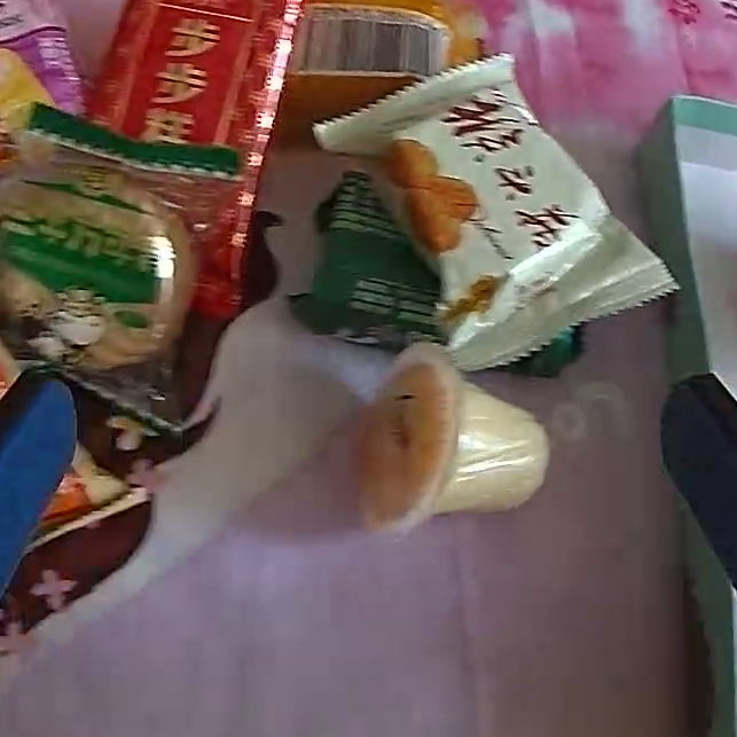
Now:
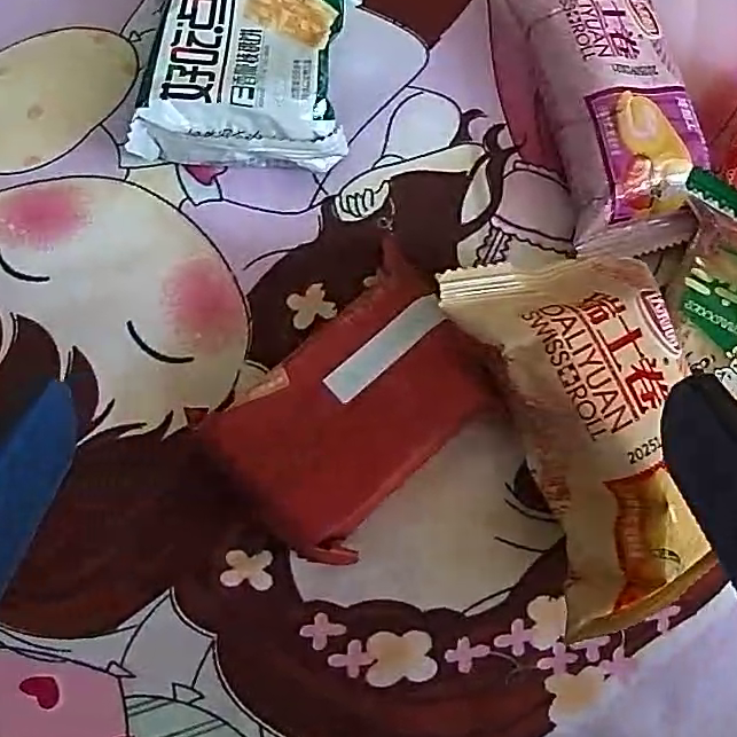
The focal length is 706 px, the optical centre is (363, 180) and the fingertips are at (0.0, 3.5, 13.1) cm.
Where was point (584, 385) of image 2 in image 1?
out of view
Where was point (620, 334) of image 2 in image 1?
out of view
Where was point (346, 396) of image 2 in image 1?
out of view
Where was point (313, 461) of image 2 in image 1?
out of view
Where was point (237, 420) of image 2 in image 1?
out of view
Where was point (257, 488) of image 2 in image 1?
out of view
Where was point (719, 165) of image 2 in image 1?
[89, 96]
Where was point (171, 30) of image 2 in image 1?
out of view
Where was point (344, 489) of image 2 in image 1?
out of view
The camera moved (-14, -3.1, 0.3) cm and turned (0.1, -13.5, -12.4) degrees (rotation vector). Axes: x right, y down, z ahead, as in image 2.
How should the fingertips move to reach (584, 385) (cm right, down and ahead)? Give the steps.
Same point in image 1: out of view, so can't triangulate
Depth by eye ≈ 14.2 cm
Right of the camera ≈ 4.7 cm
Down from the camera ≈ 4.4 cm
Offset = (right, down, depth) - fingertips = (4.7, 4.4, 14.2) - (0.0, 3.5, 13.1) = (4.7, 0.9, 1.1) cm
Between the fingers? maybe
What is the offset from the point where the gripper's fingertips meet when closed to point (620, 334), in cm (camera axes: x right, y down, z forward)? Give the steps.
Same point in image 1: out of view, so can't triangulate
Depth by eye ≈ 14.6 cm
Right of the camera ≈ 5.7 cm
Down from the camera ≈ 3.4 cm
Offset = (right, down, depth) - fingertips = (5.7, 3.4, 14.6) - (0.0, 3.5, 13.1) = (5.7, -0.1, 1.5) cm
Between the fingers? no
